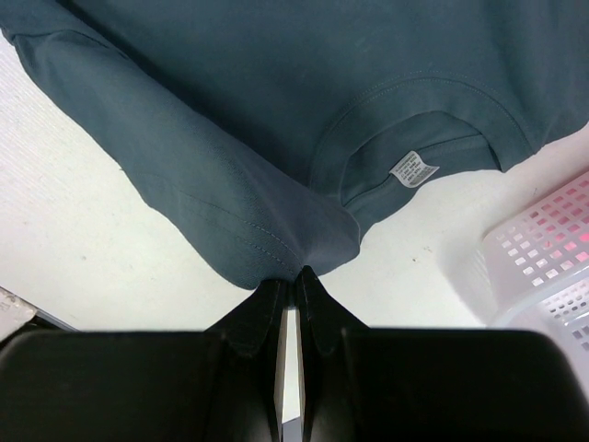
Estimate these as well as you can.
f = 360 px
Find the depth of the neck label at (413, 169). 0.273 m.
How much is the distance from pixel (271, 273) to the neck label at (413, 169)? 0.183 m.
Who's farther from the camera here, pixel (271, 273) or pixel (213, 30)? Pixel (213, 30).
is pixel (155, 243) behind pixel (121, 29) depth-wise Yes.
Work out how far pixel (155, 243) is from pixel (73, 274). 0.093 m.
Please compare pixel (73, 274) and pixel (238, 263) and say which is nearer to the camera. Pixel (238, 263).
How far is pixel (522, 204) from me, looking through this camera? 0.322 m.
